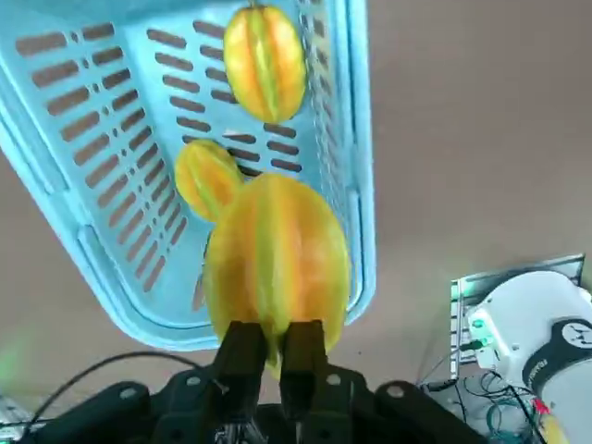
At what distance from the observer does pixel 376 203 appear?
46.5 cm

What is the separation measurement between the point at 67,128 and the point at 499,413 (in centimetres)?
250.8

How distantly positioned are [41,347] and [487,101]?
29.82 inches

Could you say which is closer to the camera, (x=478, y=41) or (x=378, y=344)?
(x=478, y=41)

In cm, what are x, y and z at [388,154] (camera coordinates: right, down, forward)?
(10.7, -8.6, 42.7)

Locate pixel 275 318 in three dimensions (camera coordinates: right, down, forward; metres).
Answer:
(-0.009, 0.036, 0.139)

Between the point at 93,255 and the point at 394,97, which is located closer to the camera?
the point at 93,255

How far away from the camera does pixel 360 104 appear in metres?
0.22

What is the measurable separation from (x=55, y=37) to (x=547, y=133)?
0.50 metres

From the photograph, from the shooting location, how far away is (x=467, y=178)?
0.45 meters

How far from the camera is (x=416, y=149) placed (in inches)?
16.73

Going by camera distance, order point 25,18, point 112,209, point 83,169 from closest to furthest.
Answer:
1. point 25,18
2. point 83,169
3. point 112,209

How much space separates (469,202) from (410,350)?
1.007ft

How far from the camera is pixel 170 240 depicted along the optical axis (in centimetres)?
39.8

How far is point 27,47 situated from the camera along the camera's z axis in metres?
0.23

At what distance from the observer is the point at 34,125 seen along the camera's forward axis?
23.4cm

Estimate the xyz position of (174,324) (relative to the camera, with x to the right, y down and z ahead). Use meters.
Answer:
(-0.119, 0.094, 0.341)

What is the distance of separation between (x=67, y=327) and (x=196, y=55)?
1.582 ft

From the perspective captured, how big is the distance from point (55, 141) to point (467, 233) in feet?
1.58

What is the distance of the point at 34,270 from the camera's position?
50.5 cm

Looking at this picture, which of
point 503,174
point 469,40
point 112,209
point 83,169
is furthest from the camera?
point 503,174

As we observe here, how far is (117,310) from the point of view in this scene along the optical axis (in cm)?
30.8

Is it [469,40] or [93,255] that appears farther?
[469,40]
